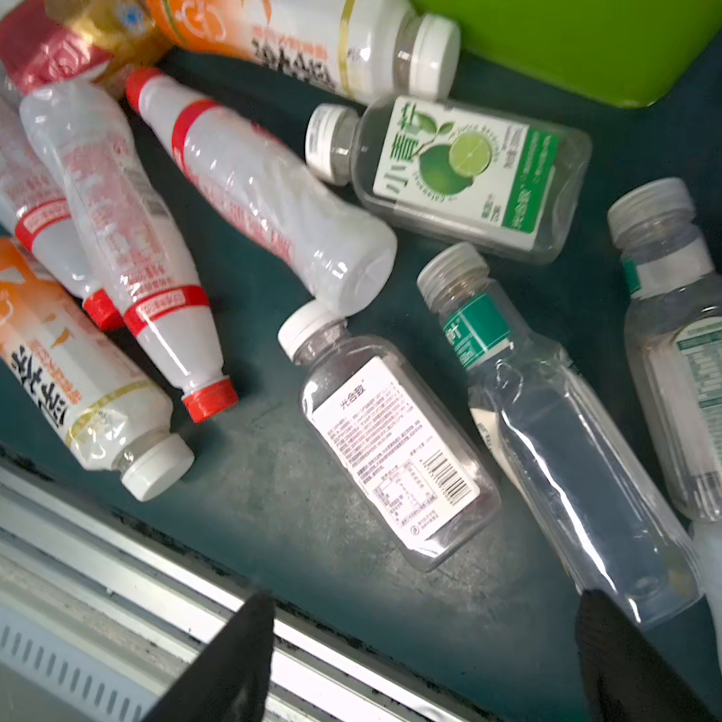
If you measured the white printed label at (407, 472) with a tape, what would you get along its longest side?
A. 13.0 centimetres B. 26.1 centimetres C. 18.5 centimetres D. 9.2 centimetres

D

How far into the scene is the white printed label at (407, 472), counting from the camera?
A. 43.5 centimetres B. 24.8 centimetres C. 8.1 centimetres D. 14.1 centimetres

B

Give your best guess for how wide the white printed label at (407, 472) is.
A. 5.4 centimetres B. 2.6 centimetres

A

